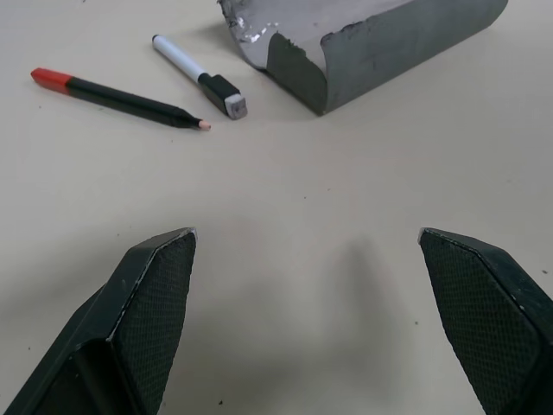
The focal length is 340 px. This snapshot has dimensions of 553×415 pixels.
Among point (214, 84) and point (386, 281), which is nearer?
point (386, 281)

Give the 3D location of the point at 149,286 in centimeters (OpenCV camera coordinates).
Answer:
(-2.6, 1.6, 6.9)

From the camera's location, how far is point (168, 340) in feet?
0.255

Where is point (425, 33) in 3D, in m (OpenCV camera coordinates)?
(0.086, -0.102, 0.196)

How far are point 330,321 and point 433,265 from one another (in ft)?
0.145

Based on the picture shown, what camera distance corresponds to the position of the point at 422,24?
7.55 inches

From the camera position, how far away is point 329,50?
16.5 cm

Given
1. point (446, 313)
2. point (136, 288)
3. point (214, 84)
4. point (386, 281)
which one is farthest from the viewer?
point (214, 84)

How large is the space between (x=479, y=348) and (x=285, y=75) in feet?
0.562

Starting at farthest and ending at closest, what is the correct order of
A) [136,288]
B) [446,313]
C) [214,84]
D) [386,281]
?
[214,84], [386,281], [446,313], [136,288]

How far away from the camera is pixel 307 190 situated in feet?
0.532

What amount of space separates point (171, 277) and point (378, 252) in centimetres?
8.8

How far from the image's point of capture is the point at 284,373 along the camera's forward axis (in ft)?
0.369

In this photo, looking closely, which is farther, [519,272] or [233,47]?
[233,47]

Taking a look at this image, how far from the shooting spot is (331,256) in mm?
139

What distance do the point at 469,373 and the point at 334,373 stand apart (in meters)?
0.045

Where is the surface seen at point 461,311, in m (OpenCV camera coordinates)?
(0.044, 0.024, 0.080)

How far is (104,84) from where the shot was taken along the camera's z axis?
222 mm

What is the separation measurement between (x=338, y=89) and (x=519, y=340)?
14.7cm

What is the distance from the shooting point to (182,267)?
0.091m

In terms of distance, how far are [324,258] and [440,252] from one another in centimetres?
5.4

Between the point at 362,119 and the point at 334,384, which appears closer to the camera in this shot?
the point at 334,384

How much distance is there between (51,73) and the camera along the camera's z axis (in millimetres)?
208
